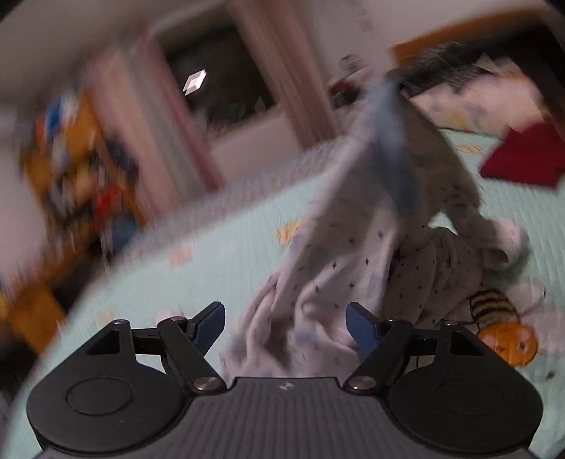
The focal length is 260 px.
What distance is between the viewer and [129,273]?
91.2cm

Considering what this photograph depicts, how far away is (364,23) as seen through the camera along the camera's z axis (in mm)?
1570

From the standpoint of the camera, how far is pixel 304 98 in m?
2.239

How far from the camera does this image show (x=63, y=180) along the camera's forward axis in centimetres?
179.2

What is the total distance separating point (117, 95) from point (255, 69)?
1.491 m

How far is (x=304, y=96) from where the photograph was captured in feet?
7.323

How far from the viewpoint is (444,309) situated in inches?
8.94

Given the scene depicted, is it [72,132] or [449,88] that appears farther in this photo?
[72,132]

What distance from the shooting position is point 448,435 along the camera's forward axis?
0.036m

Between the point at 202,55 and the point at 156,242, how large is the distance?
7.803 feet

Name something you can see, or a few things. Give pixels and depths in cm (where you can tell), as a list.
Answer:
- mint bee-print bed quilt (198, 254): 74.3 cm
- red cloth (519, 159)
- blue hem (388, 148)

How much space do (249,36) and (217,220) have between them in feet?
6.874

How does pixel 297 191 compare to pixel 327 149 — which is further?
pixel 327 149

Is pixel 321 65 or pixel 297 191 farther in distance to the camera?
pixel 321 65

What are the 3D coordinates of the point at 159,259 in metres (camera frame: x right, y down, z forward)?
(-0.456, 0.058, 0.879)

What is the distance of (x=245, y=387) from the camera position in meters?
0.058

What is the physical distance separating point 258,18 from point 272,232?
2.479 meters

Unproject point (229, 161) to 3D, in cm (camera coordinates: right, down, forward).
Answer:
(-54.3, -79.5, 243.0)
